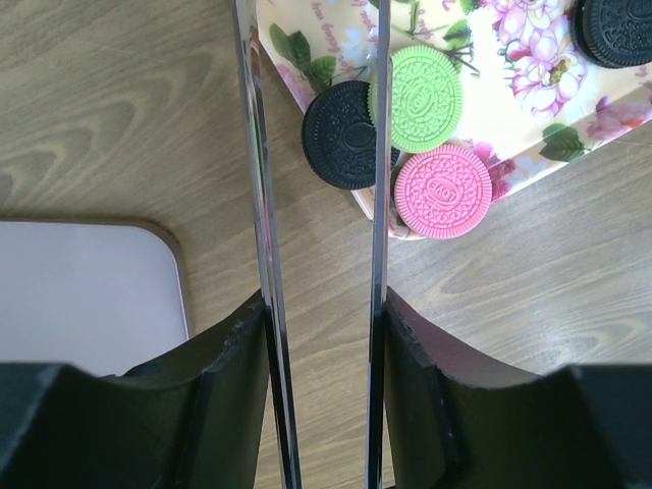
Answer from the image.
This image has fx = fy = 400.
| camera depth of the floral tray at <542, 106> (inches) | 7 |
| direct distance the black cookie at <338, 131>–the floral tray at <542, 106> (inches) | 4 |
